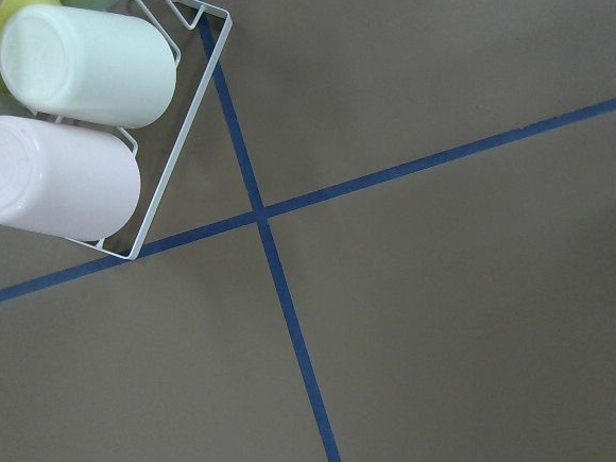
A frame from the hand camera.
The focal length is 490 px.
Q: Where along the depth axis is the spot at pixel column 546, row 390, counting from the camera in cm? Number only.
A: 39.4
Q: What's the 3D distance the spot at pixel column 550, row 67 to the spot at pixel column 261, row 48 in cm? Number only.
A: 25.1
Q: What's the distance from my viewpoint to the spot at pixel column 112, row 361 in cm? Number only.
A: 40.8
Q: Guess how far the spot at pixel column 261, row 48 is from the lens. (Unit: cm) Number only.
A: 43.4
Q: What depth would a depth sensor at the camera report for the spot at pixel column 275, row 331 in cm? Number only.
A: 40.6
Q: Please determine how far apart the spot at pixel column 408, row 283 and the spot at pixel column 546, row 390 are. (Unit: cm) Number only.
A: 13.9
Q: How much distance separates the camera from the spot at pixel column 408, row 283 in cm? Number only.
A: 40.7
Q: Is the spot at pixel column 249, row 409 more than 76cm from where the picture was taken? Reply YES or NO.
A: NO
